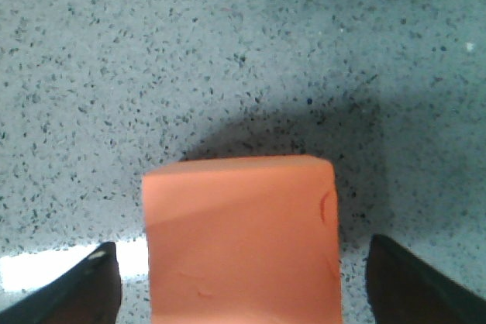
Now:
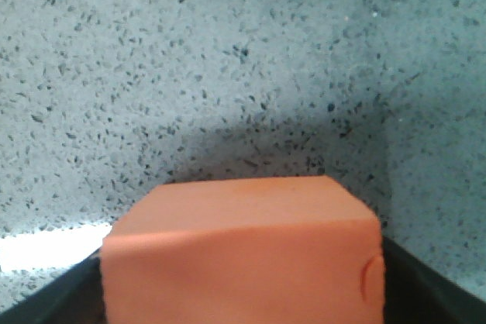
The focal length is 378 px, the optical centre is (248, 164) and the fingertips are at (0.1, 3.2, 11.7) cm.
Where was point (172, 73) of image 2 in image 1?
[187, 74]
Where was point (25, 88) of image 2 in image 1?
[74, 86]
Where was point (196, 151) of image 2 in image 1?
[205, 135]
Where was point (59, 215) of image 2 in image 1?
[96, 186]
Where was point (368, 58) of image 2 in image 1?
[337, 63]
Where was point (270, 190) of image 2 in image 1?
[261, 160]
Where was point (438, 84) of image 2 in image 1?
[392, 83]
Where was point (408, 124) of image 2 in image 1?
[370, 114]
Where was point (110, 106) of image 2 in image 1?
[139, 100]
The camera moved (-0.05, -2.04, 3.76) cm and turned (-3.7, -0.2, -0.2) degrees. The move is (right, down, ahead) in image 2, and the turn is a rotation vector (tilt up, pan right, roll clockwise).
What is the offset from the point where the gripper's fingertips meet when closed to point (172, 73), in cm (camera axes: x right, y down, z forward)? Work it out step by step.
In image 1: (187, 74)
Lens distortion: small
With the camera's turn undone = (187, 74) rotated by (3.7, 0.2, 0.2) degrees = (188, 48)
Shift in y = 48 - 73 = -25 px
Pixels from centre = 48 - 164 = -116 px
Depth = (focal length · move down - pixels from centre · move ahead) / shift = (378 · (-2.04) - (-116) · 3.76) / (-25) = (-771.12 - (-436.16)) / (-25) = -334.96 / (-25) = 13.4 cm
Right of the camera = (x - centre x) · depth / focal length = (172 - 248) · 13.4 / 378 = -2.7 cm
Down from the camera = (y - centre y) · depth / focal length = (73 - 164) · 13.4 / 378 = -3.2 cm
From the fingertips = (right, down, depth) - fingertips = (-2.7, -3.2, 13.4) - (0.1, 3.2, 11.7) = (-2.8, -6.4, 1.7) cm
Would closing now pinch that exact spot? no
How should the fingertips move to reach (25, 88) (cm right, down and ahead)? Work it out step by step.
In image 1: (74, 86)
Lens distortion: small
With the camera's turn undone = (74, 86) rotated by (3.7, 0.2, 0.2) degrees = (73, 60)
Shift in x = 73 - 25 = 48 px
Pixels from centre = 73 - 248 = -175 px
Depth = (focal length · move right - pixels from centre · move ahead) / shift = (378 · (-0.05) - (-175) · 3.76) / 48 = (-18.9 - (-658)) / 48 = 639.1 / 48 = 13.3 cm
Right of the camera ≈ -7.7 cm
Down from the camera ≈ -2.6 cm
From the fingertips = (right, down, depth) - fingertips = (-7.7, -2.6, 13.3) - (0.1, 3.2, 11.7) = (-7.8, -5.8, 1.6) cm
Would closing now pinch that exact spot? no
